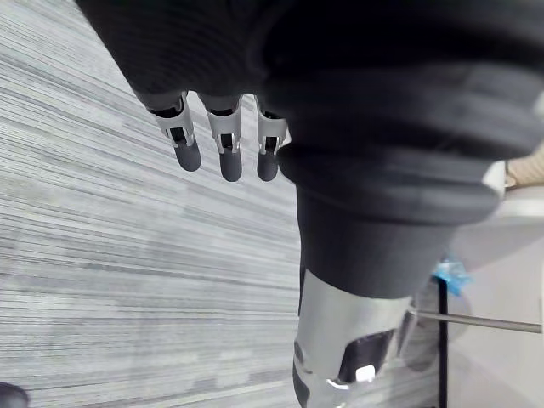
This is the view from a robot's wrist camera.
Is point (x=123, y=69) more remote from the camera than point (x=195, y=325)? nope
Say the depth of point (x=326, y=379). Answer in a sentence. It's 8.4 centimeters away.
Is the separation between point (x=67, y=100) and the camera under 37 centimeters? nope
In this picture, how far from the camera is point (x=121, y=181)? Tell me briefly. Depth: 53.0 centimeters.
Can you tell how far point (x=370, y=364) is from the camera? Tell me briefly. Roughly 8.1 centimeters.
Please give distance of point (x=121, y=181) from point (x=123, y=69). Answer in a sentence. They're about 52.4 centimeters apart.
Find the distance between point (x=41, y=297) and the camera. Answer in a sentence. It's 43.9 centimeters away.
